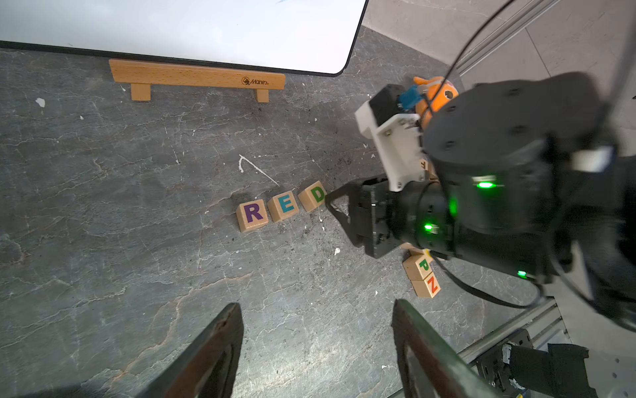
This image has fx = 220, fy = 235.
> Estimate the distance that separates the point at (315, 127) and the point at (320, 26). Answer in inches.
5.4 in.
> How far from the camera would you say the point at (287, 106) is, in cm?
37.7 cm.
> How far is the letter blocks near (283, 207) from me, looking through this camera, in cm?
28.8 cm.
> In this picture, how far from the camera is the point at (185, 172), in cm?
27.4 cm.
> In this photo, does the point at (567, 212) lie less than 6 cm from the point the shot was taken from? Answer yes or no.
No.
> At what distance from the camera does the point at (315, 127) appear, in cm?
39.1 cm.
